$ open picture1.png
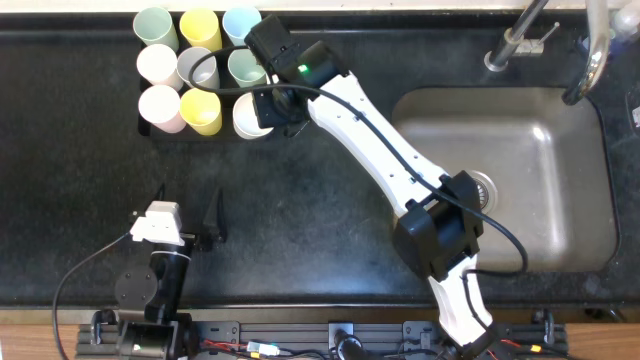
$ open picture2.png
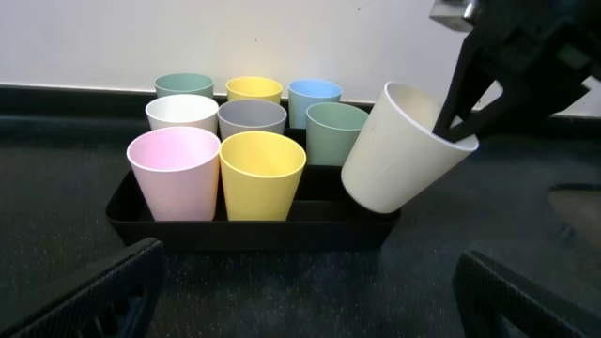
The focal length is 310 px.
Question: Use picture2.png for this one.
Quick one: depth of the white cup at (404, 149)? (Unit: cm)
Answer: 21.1 cm

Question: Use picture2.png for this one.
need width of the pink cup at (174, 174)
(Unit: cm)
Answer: 6.7 cm

